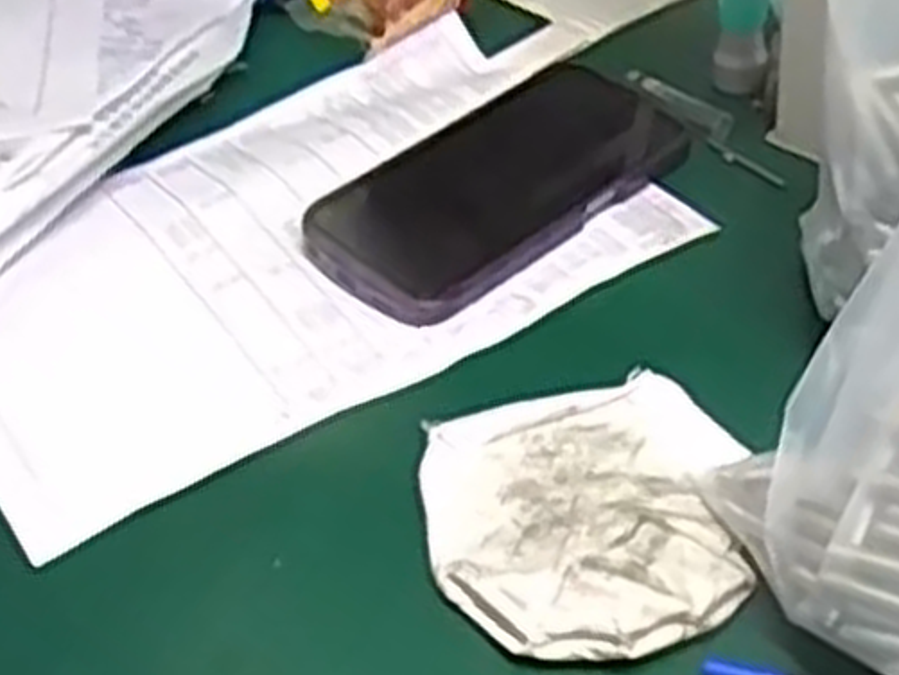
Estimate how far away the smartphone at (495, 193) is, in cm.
59.6
